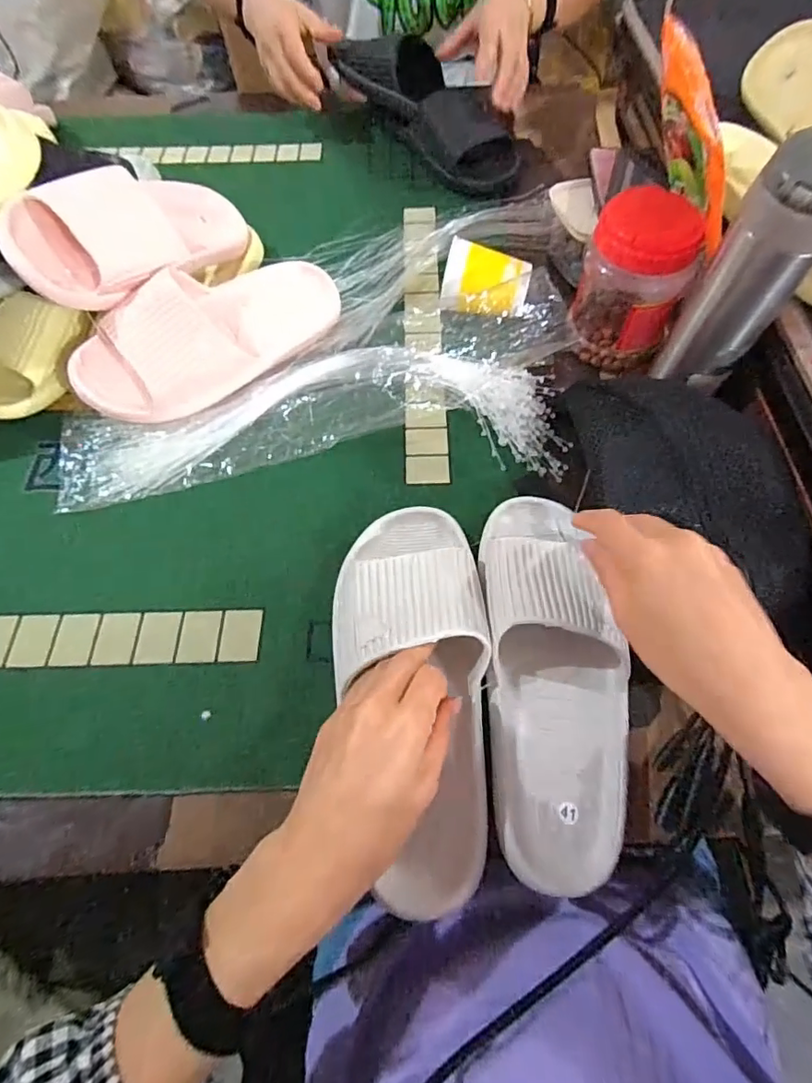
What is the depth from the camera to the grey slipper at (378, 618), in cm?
36.4
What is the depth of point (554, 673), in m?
0.34
